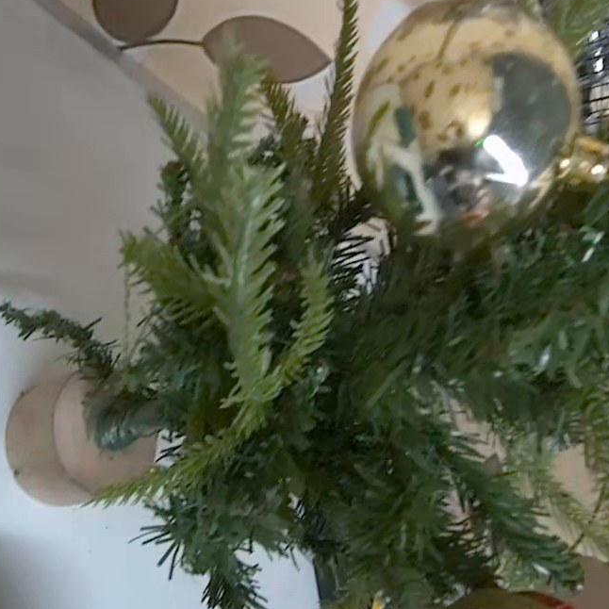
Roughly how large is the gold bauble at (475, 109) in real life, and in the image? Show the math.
Actual size ≈ 5.6 cm
Edge pixels: (354, 129), (579, 93)
Size in pixels = √((579 - 354)² + (129 - 93)²) = 228 px
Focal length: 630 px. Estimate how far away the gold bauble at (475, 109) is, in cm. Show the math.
Depth = focal length · actual size / size in pixels = 630 · 5.6 / 228 = 15.5 cm
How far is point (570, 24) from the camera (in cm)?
20.3
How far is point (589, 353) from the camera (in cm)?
17.6
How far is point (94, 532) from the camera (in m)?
0.414
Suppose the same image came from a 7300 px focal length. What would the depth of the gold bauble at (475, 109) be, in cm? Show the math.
Depth = focal length · actual size / size in pixels = 7300 · 5.6 / 228 = 179.3 cm
